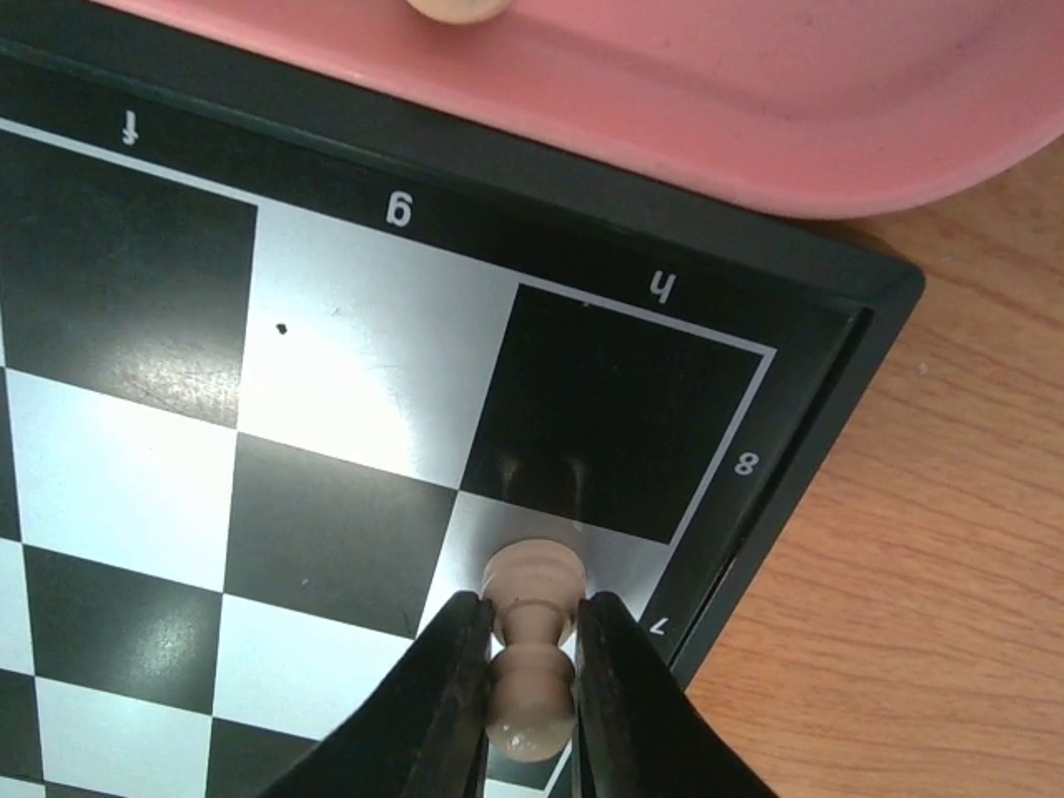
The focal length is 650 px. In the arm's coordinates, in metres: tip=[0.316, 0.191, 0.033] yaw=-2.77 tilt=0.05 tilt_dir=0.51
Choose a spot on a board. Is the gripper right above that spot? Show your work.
Board: at (311, 373)
Spot straight below the gripper: (540, 628)
Gap right in the image ≈ -0.030 m
Gap up in the image ≈ 0.038 m
Image right, in the arm's axes = (cos(yaw), sin(yaw)) = (cos(-2.77), sin(-2.77)) = (-0.932, -0.363)
Image up, in the arm's axes = (-sin(yaw), cos(yaw)) = (0.363, -0.932)
Move = gap right × image right + gap up × image up = -0.030 × (-0.932, -0.363) + 0.038 × (0.363, -0.932) = (0.042, -0.025) m
Target = tip + move = (0.316, 0.191) + (0.042, -0.025) = (0.358, 0.166) m
Length of the move = √(0.042² + (-0.025)²) = 0.049 m
Lined up (within 0.02 m)? 0.049 ≥ 0.02, so no
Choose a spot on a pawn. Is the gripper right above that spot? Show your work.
Pawn: at (534, 581)
Spot straight below the gripper: (540, 628)
Gap right in the image ≈ -0.001 m
Gap up in the image ≈ 0.009 m
Image right, in the arm's axes = (cos(yaw), sin(yaw)) = (cos(-2.77), sin(-2.77)) = (-0.932, -0.363)
Image up, in the arm's axes = (-sin(yaw), cos(yaw)) = (0.363, -0.932)
Move = gap right × image right + gap up × image up = -0.001 × (-0.932, -0.363) + 0.009 × (0.363, -0.932) = (0.004, -0.008) m
Target = tip + move = (0.316, 0.191) + (0.004, -0.008) = (0.320, 0.183) m
Length of the move = √(0.004² + (-0.008)²) = 0.009 m
Lined up (within 0.02 m)? 0.009 < 0.02, so yes
